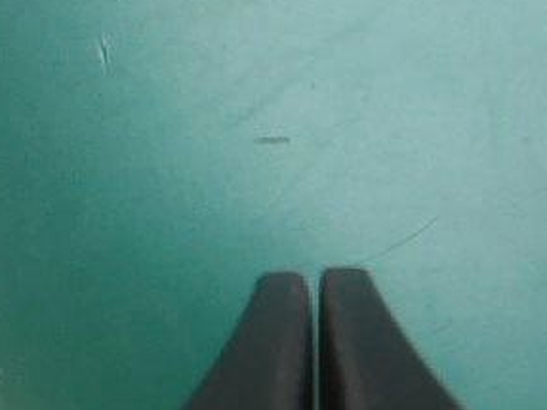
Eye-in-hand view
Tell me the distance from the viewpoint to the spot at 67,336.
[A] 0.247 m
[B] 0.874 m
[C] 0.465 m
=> A
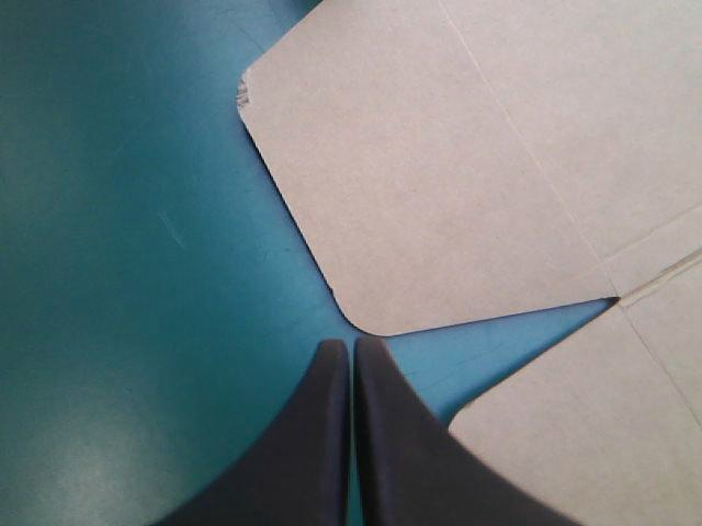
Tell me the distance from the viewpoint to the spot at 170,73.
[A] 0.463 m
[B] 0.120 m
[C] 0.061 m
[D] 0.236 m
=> D
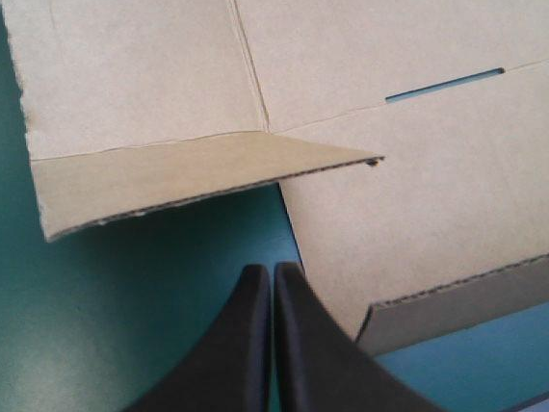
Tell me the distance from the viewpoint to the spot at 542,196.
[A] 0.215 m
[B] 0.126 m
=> A
